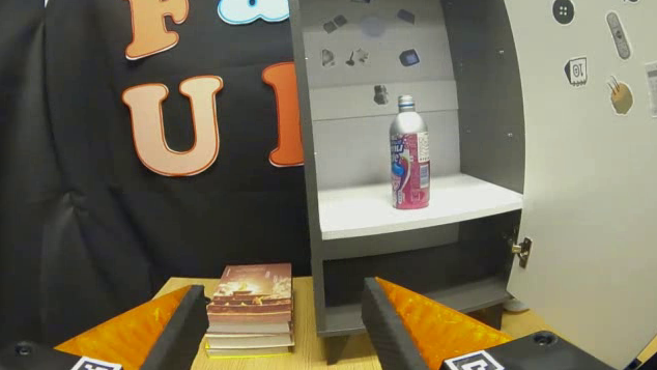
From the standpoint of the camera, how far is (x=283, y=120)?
881mm

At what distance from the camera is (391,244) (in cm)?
78.4

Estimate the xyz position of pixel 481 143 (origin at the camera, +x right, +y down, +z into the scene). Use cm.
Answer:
(32.6, -8.8, 65.6)

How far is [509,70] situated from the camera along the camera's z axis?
1.619 ft

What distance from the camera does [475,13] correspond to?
543 mm

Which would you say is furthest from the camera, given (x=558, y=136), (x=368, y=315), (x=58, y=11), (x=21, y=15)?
(x=58, y=11)

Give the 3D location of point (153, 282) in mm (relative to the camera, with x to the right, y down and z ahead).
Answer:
(-592, 412, 1023)

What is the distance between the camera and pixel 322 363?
58.7cm

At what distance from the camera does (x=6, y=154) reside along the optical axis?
1.969 feet

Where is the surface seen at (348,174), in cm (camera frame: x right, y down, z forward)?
(4.6, -2.6, 76.0)

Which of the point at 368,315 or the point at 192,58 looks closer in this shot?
the point at 368,315

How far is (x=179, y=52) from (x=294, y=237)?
70.3 cm

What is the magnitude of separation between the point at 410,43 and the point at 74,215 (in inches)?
44.25

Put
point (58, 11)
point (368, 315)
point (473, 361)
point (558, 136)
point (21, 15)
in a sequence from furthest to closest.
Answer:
point (58, 11)
point (21, 15)
point (558, 136)
point (368, 315)
point (473, 361)

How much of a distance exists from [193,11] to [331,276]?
2.941 ft

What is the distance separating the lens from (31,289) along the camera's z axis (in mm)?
636

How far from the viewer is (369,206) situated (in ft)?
1.898

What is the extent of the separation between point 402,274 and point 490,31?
1.877 ft

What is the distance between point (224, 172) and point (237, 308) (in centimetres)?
45.4

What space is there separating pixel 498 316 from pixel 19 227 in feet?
3.956

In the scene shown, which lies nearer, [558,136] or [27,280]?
[558,136]

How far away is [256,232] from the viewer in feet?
3.165

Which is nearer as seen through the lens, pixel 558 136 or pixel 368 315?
pixel 368 315
